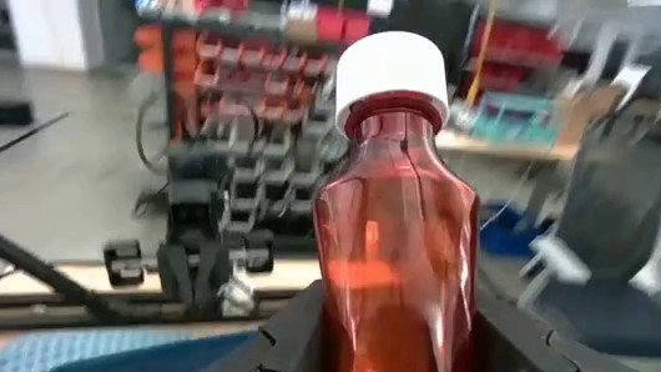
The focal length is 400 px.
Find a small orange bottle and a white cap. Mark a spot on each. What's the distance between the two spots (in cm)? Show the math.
Small orange bottle: at (395, 207), depth ≈ 8.2 cm
White cap: at (393, 61), depth ≈ 9.9 cm
Difference across the image ≈ 3.7 cm
Depth difference = 9.9 − 8.2 = 1.7 cm
Distance = √(difference across the image² + depth difference²) = √(3.7² + 1.7²) = 4.1 cm
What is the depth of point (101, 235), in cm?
201.8
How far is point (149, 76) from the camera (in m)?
2.262
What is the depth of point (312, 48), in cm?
196.1
